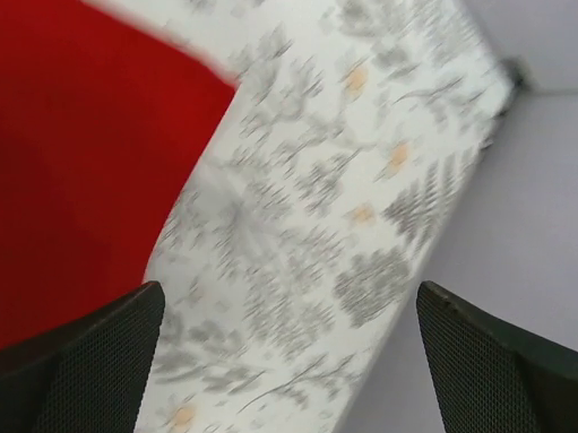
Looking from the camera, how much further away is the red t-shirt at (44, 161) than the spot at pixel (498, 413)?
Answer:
8.0 cm.
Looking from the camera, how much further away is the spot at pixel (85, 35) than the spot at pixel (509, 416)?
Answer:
8.3 cm.
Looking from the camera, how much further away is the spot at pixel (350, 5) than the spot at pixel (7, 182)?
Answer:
7.2 cm.
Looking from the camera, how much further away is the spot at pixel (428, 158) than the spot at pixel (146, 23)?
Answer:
11.6 cm.
